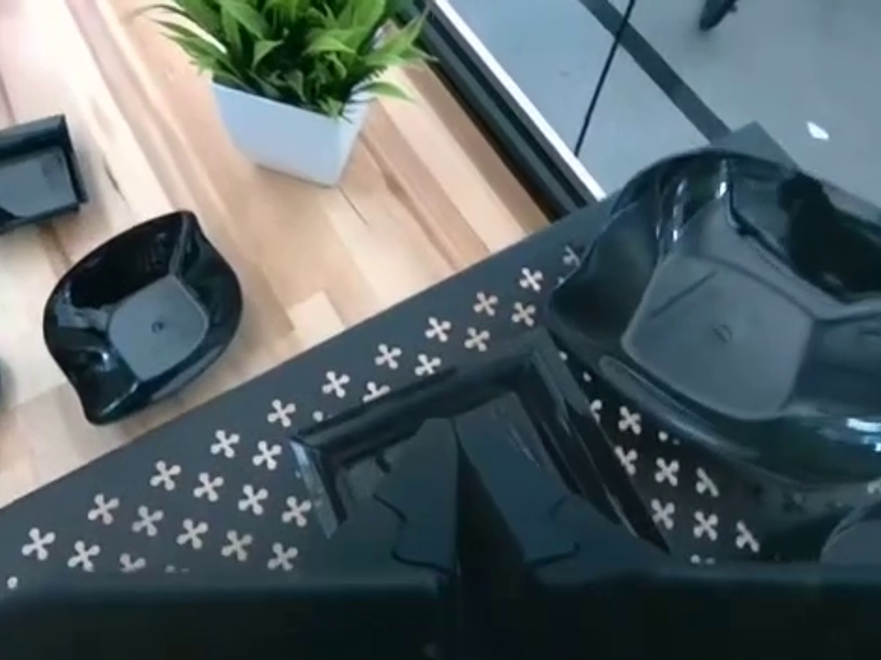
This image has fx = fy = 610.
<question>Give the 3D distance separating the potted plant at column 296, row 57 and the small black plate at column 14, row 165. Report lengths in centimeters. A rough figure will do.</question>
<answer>18 cm</answer>
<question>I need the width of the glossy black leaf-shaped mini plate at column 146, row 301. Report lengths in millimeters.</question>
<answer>89 mm</answer>
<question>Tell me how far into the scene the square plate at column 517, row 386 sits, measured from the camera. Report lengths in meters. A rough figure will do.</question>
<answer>0.16 m</answer>
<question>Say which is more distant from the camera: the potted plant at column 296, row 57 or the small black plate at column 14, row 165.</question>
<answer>The small black plate</answer>
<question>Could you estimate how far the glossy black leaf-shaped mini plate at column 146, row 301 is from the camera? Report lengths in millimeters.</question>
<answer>287 mm</answer>
